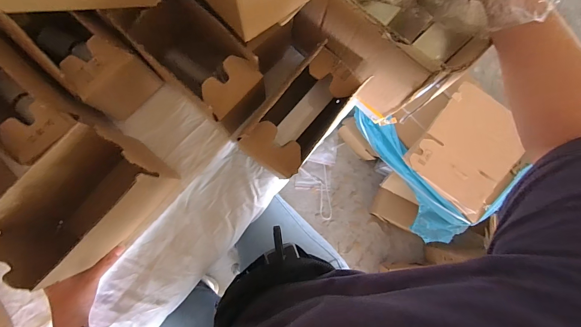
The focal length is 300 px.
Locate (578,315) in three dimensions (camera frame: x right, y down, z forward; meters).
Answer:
(0.157, 0.083, 0.163)

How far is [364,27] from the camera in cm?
34.7

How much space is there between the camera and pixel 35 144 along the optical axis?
1.255 feet

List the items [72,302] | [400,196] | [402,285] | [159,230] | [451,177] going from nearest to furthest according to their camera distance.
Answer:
1. [402,285]
2. [72,302]
3. [159,230]
4. [451,177]
5. [400,196]

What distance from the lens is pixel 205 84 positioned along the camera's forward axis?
37.7 centimetres

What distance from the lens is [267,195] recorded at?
53.7cm

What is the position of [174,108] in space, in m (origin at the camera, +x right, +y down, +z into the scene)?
(-0.200, -0.095, 0.517)

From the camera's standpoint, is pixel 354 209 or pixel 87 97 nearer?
pixel 87 97

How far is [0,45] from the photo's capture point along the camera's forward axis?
1.200 feet

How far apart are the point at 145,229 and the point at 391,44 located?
0.451 meters

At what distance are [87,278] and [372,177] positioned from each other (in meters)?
0.967

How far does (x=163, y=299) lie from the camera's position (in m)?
0.486

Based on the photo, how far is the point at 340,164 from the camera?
3.832 feet

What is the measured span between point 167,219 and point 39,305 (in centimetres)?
23.0

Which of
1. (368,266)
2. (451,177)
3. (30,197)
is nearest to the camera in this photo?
(30,197)

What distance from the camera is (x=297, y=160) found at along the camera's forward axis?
0.403m

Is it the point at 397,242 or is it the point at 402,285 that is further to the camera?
the point at 397,242

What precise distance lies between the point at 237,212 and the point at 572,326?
428 millimetres

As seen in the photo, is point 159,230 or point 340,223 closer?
point 159,230

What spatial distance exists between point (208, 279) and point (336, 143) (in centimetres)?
67.4

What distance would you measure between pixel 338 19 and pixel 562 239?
0.307 metres

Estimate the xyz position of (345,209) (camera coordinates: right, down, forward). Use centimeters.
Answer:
(21.1, 17.9, 115.5)

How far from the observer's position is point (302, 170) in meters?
1.138
